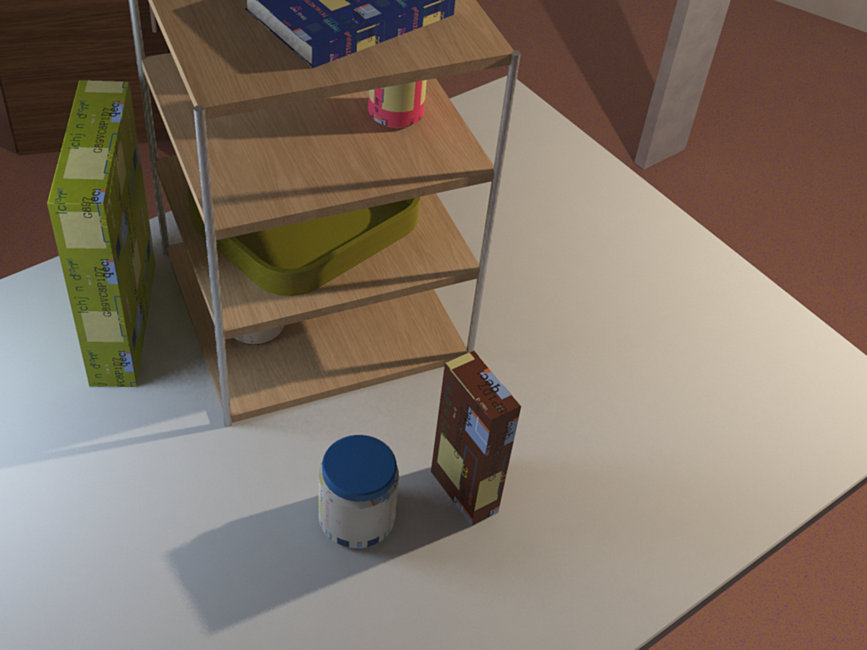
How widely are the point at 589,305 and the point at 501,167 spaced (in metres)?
0.38

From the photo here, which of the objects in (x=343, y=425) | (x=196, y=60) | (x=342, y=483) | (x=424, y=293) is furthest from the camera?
(x=424, y=293)

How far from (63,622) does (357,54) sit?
0.66 meters

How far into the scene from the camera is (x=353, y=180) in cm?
120.3

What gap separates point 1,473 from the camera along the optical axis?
1.29 meters

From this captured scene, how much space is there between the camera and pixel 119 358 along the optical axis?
53.22 inches

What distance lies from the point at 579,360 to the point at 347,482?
1.363 ft

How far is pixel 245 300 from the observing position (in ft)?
4.20

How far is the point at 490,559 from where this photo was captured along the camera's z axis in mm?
1268

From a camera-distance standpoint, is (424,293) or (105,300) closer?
(105,300)

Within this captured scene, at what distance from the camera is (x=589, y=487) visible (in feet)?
4.41

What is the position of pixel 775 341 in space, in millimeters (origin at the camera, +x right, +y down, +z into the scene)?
(460, 22, 1530)

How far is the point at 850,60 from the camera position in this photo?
363.5 cm

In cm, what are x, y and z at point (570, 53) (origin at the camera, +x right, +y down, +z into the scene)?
(42.6, -84.7, 354.0)

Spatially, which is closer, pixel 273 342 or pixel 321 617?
pixel 321 617

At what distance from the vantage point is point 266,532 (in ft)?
4.16

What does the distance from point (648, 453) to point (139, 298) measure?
2.145 feet
